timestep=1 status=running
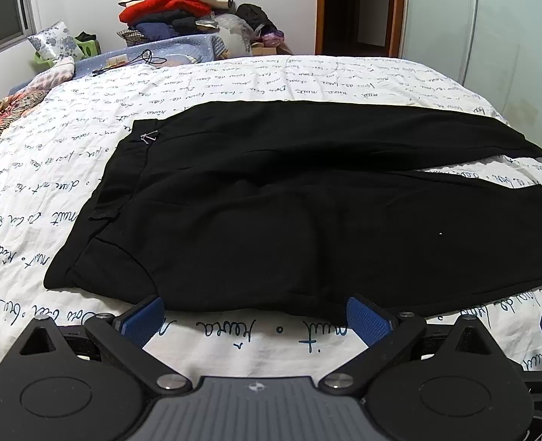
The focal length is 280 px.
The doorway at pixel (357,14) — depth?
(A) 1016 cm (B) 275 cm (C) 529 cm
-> B
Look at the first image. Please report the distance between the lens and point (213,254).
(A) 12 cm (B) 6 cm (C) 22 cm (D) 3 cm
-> C
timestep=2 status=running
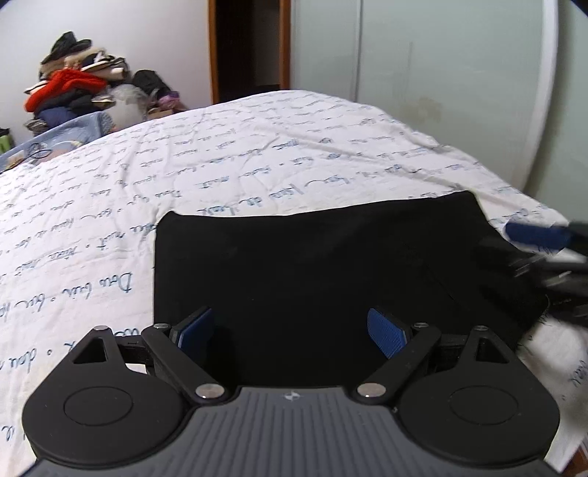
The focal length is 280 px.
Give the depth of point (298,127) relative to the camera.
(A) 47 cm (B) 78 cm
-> A
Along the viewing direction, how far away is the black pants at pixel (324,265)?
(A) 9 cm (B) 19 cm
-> B
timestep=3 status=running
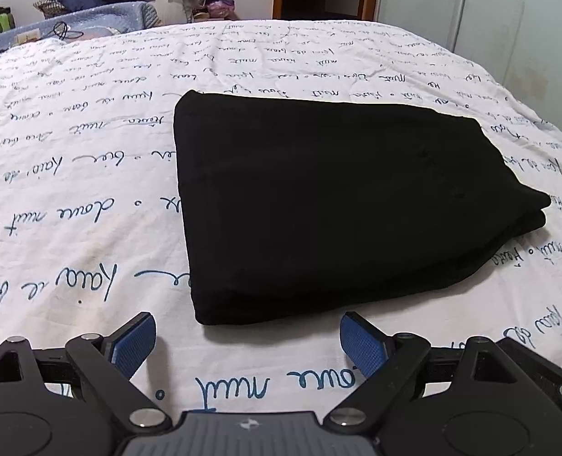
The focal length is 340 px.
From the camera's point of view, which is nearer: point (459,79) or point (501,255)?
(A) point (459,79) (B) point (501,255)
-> B
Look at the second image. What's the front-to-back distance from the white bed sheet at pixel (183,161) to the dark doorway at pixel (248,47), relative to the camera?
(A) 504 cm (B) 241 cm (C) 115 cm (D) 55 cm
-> B
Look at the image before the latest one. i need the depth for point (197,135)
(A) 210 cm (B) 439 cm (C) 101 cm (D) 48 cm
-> D
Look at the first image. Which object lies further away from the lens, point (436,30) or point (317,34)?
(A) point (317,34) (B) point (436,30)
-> A
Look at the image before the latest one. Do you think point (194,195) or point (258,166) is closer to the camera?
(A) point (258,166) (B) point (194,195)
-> B
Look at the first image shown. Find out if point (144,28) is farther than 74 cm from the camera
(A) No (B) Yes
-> B
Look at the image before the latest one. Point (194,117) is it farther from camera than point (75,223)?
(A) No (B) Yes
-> B
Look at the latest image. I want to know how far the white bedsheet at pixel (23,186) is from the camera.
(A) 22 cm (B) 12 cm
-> A
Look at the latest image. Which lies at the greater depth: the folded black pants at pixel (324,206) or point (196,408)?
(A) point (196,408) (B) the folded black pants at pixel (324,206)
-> B
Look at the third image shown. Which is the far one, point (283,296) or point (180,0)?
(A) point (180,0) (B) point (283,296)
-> A
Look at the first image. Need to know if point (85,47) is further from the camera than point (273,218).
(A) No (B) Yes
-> B
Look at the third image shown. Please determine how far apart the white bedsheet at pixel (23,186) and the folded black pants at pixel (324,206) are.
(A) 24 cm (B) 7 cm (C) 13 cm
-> A
